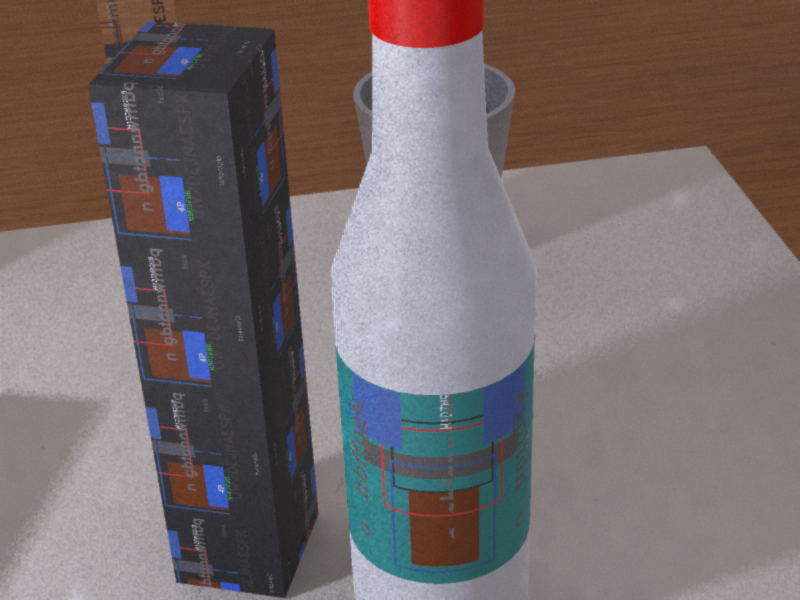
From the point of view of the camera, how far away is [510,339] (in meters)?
0.388

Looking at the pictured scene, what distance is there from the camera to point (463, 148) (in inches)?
14.31

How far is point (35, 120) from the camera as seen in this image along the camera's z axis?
2230 mm

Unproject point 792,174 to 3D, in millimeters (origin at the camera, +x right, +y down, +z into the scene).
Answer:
(572, -183, 1997)

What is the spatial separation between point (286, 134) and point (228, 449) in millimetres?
1744

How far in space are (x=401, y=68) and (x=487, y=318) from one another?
0.074m

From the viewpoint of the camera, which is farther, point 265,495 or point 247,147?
point 265,495

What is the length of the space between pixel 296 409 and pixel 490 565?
3.47 inches

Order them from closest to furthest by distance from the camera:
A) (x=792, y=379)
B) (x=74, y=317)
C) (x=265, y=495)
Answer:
(x=265, y=495) < (x=792, y=379) < (x=74, y=317)

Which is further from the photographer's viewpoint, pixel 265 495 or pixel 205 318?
pixel 265 495

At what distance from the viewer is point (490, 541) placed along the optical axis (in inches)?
16.77

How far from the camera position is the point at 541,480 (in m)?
0.528

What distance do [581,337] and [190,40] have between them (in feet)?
0.868

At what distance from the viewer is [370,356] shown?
0.389 meters

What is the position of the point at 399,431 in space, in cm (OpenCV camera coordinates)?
(0.0, 3.8, 39.8)

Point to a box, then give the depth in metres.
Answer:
(212, 295), 0.412 metres

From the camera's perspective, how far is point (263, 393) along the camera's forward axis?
0.431 metres

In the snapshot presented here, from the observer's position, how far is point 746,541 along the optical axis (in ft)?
1.630
